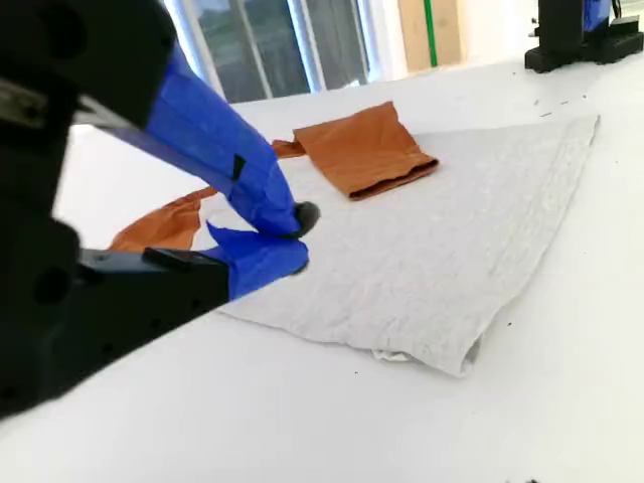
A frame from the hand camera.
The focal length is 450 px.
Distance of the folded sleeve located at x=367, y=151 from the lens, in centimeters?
44.0 cm or so.
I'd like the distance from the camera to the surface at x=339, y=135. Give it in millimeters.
Close to 464 mm.
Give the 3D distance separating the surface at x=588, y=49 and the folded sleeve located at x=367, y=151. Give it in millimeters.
Straight line: 268 mm.
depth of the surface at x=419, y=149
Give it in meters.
Looks like 0.408 m.
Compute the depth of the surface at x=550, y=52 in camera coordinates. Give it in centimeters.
About 50.1 cm from the camera.
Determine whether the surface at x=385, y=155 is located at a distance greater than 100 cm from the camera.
no
